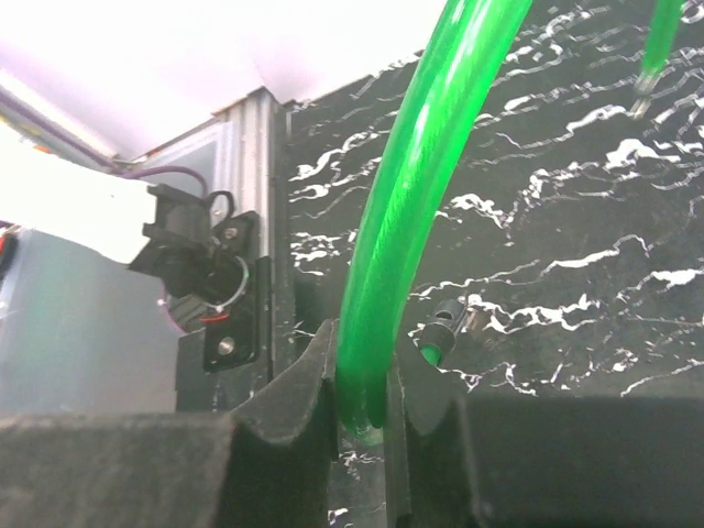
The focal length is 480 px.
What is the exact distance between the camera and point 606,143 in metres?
0.43

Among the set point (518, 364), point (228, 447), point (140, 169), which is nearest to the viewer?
point (228, 447)

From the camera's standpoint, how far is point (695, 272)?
351mm

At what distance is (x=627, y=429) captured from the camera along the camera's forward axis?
3.5 centimetres

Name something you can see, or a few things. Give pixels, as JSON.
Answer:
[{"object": "green cable", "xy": [405, 198]}]

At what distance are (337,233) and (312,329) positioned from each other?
0.11 m

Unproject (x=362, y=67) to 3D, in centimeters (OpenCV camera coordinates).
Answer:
(1.5, -26.4, 64.2)

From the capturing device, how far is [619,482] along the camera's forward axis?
0.106 ft

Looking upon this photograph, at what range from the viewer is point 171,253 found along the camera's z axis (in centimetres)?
45.0

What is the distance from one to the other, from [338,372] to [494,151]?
16.99 inches

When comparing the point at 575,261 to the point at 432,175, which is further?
the point at 575,261

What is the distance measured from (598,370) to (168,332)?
47.3cm

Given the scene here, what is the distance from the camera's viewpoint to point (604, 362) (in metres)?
0.35

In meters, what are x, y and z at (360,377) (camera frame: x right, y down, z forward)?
(0.002, 0.024, 0.102)

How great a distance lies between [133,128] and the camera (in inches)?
29.61

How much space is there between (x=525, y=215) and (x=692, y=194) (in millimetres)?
133

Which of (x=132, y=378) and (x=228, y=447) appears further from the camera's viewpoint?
(x=132, y=378)

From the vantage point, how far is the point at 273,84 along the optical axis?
2.315ft
